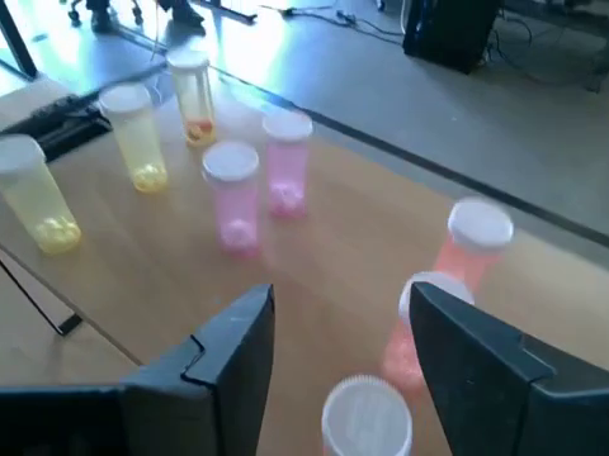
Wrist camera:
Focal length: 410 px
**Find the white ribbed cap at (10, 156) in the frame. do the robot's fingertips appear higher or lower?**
lower

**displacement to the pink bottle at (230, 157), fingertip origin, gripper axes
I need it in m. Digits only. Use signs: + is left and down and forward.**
(0.049, -0.018, 0.098)

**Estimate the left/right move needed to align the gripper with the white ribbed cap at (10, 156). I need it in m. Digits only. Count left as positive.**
0.150

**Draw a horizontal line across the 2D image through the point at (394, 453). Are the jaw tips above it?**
yes

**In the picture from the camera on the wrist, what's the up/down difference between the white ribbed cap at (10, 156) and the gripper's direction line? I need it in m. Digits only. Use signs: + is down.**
-0.020

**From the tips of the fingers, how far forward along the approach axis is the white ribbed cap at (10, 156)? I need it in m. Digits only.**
0.093

